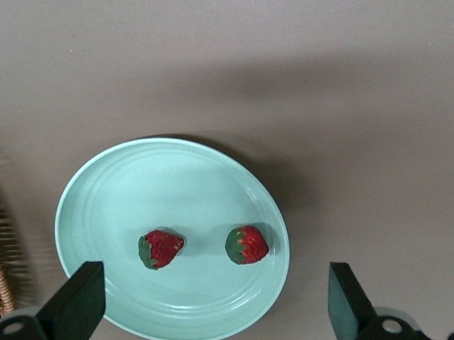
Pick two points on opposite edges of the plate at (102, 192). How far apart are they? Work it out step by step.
Real size ≈ 19.6 cm
Opposite edges: (97, 155), (250, 325)
Size in the image = sqrt((250 - 97)^2 + (325 - 155)^2) = 229 px
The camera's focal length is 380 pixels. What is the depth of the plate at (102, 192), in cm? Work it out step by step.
Distance = focal length * real size / size in the image = 380 * 19.6 / 229 = 32.5 cm
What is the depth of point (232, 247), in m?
0.309
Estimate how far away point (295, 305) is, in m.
0.349
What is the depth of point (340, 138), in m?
0.297
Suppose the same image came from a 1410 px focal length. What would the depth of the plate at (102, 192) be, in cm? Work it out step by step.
Distance = focal length * real size / size in the image = 1410 * 19.6 / 229 = 120.7 cm
